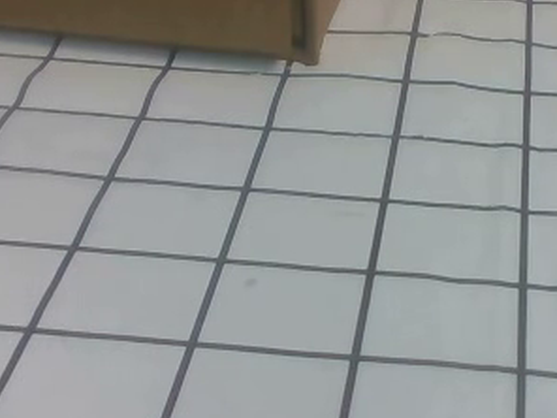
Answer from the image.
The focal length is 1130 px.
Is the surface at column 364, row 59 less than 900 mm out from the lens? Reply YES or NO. YES.
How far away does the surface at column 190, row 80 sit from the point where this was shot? 458 mm.
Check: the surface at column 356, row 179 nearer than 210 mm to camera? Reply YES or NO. NO.
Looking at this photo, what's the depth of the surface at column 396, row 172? 402 mm.
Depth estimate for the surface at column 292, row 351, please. 329 mm.
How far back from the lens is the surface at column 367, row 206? 387 mm.
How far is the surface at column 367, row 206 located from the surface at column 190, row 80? 108 mm.
